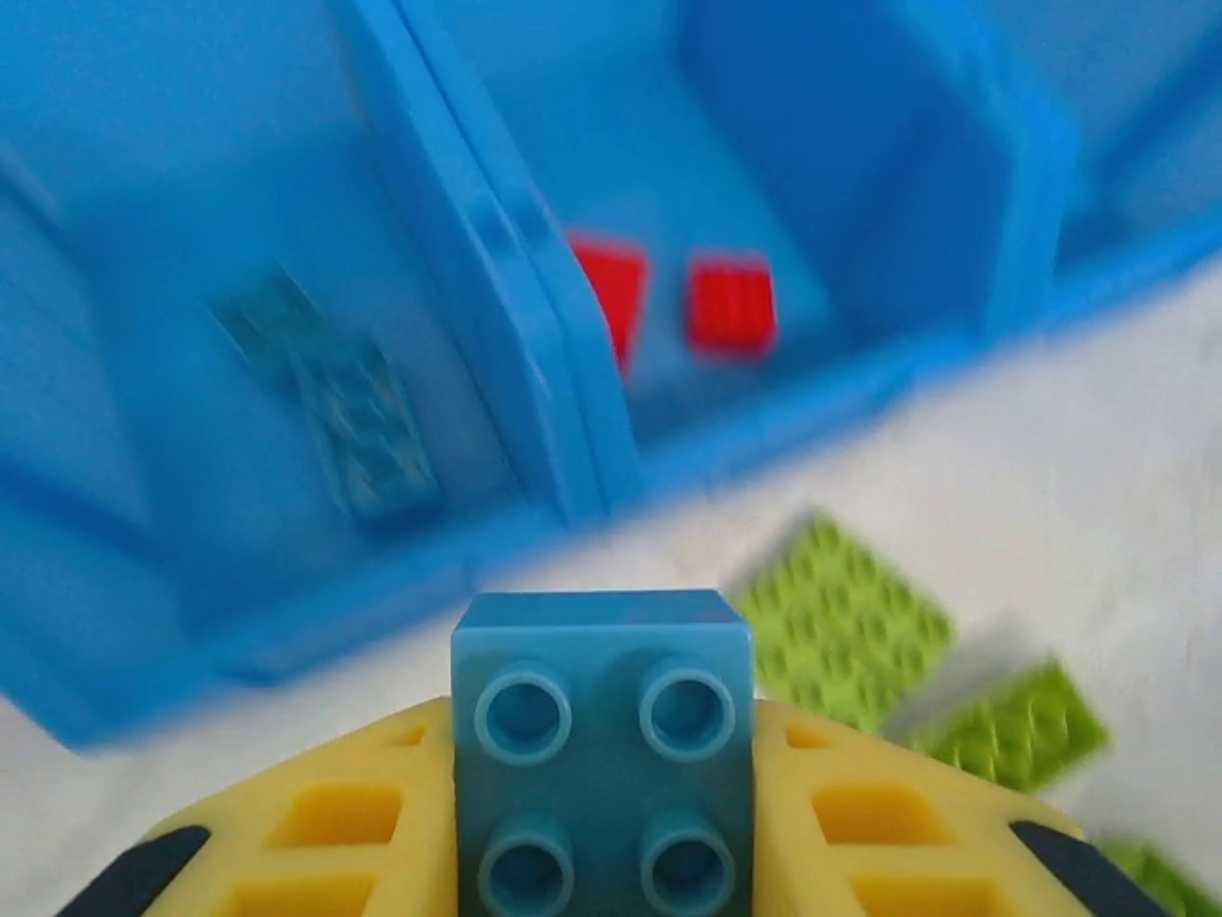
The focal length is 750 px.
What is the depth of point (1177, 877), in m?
0.226
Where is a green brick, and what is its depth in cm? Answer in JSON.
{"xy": [1033, 730], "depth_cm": 23.9}
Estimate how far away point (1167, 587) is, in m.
0.285
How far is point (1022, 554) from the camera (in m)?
0.285
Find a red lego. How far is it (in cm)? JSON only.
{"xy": [732, 306], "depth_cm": 28.9}
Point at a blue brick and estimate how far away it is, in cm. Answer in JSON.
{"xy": [604, 707], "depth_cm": 7.4}
